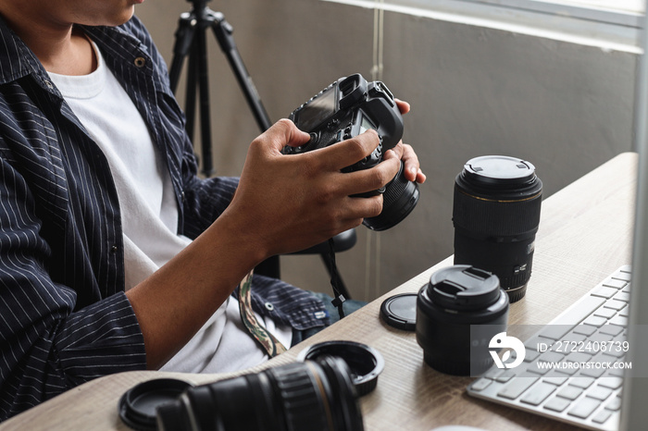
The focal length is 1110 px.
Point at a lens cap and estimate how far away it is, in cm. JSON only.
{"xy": [354, 359], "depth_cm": 97.9}
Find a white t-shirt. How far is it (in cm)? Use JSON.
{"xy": [155, 215], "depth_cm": 126.1}
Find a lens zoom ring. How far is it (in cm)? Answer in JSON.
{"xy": [495, 215], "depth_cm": 102.2}
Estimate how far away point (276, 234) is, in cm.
107.1
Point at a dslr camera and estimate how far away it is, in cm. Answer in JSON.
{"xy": [350, 122], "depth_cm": 107.5}
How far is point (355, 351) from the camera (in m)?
0.979
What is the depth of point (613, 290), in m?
1.071
